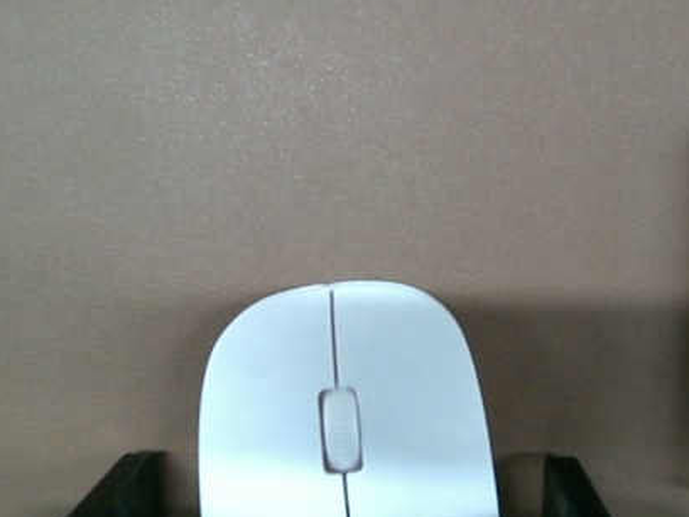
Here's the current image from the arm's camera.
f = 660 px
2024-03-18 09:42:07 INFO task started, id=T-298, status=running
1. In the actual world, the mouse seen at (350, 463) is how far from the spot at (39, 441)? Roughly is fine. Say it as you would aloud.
Sixty-nine millimetres.
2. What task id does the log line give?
The task id in the log line is T-298.
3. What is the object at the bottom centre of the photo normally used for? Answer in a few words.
Controlling a computer's pointer
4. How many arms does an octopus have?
An octopus has eight arms.
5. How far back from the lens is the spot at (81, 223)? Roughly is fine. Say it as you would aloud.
One hundred forty-four millimetres.
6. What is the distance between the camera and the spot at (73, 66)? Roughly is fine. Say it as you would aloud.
One hundred forty-one millimetres.
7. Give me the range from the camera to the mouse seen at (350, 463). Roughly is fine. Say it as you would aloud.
One hundred thirty-two millimetres.
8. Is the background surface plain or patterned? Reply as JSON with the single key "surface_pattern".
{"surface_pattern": "plain"}
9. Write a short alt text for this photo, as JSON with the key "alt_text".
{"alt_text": "A white computer mouse with a scroll wheel on a plain brown surface, with dark gripper tips at the bottom corners."}
